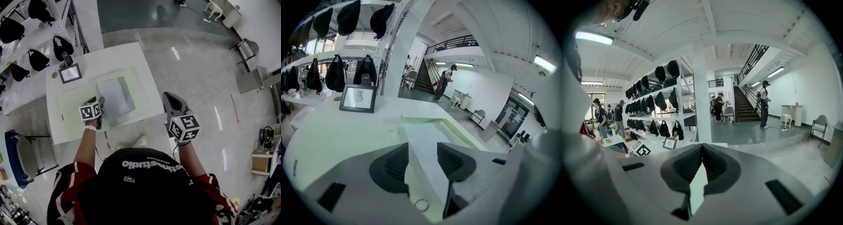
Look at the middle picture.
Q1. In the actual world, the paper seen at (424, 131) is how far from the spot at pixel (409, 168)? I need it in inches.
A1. 5.1 in

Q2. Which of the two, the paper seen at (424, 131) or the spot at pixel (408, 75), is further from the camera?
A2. the spot at pixel (408, 75)

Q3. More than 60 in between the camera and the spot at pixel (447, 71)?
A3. yes

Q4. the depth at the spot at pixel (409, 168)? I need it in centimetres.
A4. 12.5 cm

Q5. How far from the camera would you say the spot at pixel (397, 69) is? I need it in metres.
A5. 0.761 m

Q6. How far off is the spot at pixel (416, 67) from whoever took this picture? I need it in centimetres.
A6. 240.8 cm

